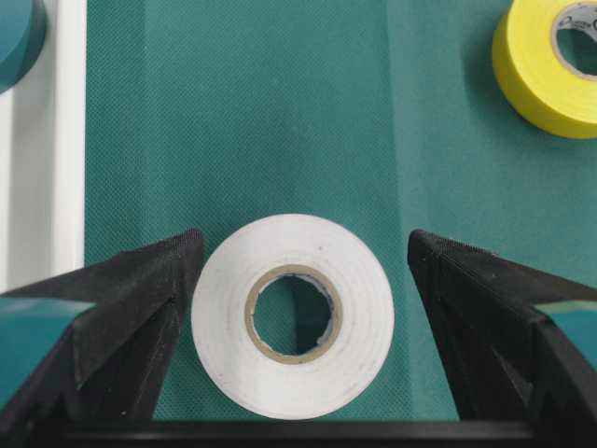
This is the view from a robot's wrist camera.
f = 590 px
1. Estimate depth: pixel x=396, y=408. Roughly is fine. Spell it out.
twenty-three centimetres
2. Which is farther away in this picture, pixel x=568, y=345 or pixel x=113, y=294?
pixel x=113, y=294
3. checking depth order, pixel x=63, y=156 or pixel x=100, y=102 nearer the camera?
pixel x=63, y=156
